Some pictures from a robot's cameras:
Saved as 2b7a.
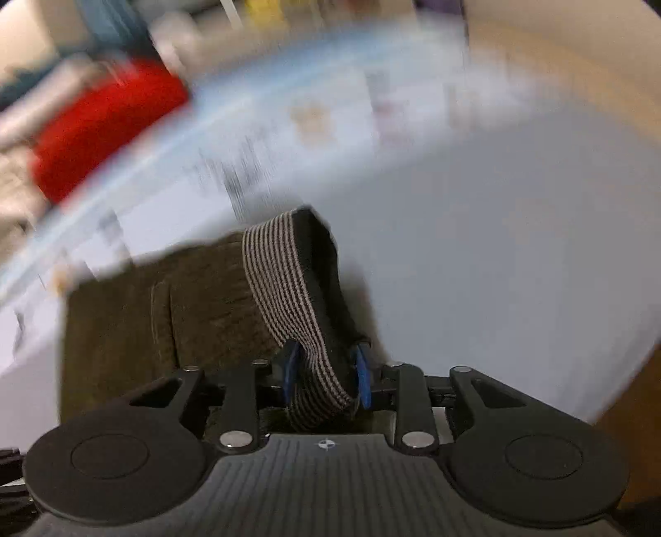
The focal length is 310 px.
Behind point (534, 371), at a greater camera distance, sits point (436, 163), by 6.9 inches.
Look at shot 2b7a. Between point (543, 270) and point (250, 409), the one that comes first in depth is point (250, 409).
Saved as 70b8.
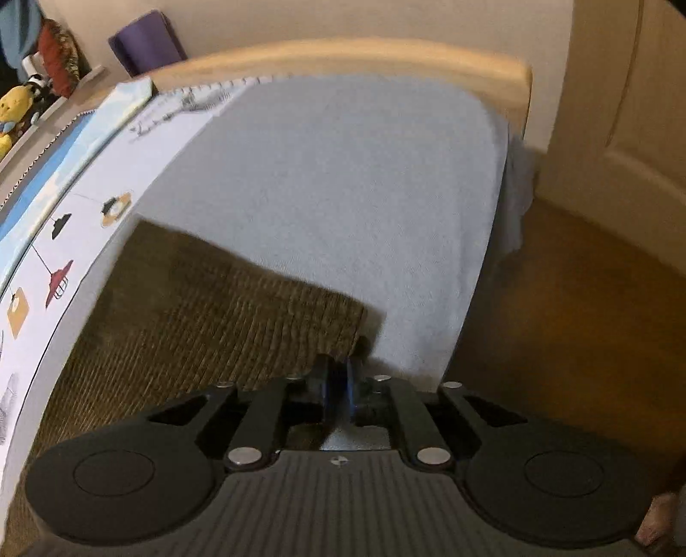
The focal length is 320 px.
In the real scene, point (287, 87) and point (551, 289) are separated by 27.8 inches, point to point.
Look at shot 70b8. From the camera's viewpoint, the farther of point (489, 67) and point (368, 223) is point (489, 67).
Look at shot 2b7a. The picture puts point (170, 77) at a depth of 28.0 inches.
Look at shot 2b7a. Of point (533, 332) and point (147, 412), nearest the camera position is point (147, 412).
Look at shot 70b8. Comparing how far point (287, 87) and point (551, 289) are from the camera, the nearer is point (287, 87).
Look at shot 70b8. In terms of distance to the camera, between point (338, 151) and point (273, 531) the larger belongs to point (338, 151).
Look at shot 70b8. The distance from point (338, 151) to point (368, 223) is 3.9 inches.
